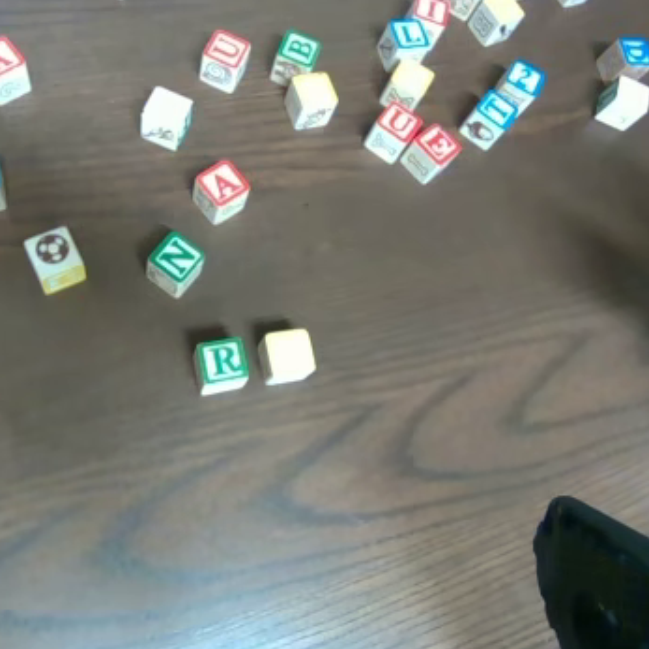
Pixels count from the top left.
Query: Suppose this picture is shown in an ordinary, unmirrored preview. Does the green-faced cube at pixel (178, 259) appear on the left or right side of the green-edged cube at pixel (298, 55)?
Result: Left
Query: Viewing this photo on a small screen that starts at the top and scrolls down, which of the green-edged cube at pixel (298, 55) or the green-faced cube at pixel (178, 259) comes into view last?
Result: The green-faced cube
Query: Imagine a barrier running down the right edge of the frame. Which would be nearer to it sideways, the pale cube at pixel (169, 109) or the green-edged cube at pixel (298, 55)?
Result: The green-edged cube
